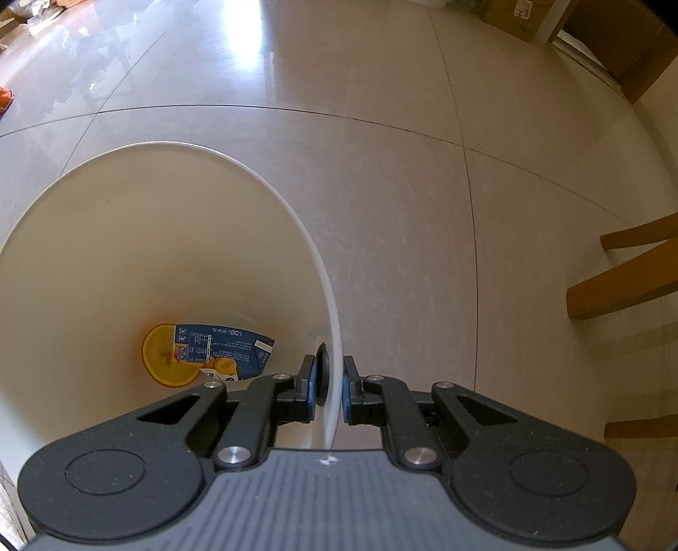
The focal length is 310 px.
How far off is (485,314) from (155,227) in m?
0.447

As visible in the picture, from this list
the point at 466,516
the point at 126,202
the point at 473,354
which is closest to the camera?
the point at 466,516

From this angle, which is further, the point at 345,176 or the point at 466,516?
the point at 345,176

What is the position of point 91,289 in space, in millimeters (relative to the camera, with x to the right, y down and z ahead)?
(-199, -4, 177)

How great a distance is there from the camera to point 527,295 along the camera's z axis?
1.534 ft

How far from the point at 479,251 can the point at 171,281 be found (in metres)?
0.449

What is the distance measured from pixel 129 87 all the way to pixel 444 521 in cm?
82.8

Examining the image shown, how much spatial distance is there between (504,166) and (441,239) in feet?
0.904

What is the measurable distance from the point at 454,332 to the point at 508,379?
128mm

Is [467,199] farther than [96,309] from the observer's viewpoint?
Yes

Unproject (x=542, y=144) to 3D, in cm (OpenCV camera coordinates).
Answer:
(52.3, -39.5, 60.6)

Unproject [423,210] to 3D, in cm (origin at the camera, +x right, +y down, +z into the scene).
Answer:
(12.9, -13.7, 46.9)

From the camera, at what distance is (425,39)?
651 mm

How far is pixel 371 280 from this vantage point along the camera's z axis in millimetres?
422

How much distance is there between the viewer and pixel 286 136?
46.4 cm

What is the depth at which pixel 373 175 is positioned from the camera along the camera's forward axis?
470 millimetres

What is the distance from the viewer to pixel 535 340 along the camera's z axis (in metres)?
0.448

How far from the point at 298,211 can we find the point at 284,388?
36.8 centimetres

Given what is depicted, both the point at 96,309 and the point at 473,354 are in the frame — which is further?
the point at 473,354

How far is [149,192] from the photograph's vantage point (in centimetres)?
15.6

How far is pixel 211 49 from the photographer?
0.502m

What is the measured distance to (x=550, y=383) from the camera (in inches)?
17.06

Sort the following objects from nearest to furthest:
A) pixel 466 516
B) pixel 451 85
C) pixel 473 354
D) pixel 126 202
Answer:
pixel 466 516 < pixel 126 202 < pixel 473 354 < pixel 451 85
